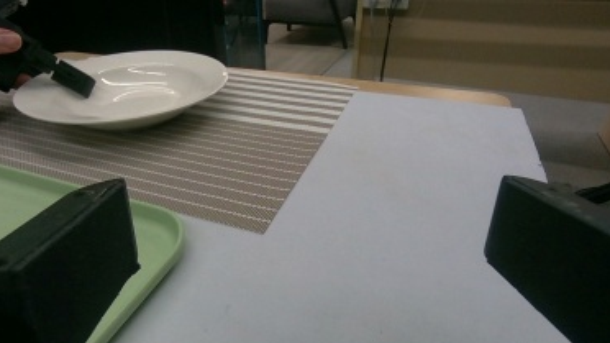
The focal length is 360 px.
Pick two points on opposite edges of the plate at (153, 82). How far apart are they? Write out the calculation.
True span ≈ 20.5 cm
Opposite edges: (13, 102), (226, 81)
Span in the image = √((226 - 13)² + (102 - 81)²) = 214 px
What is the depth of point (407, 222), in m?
0.242
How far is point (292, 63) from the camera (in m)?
2.913
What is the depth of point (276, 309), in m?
0.189
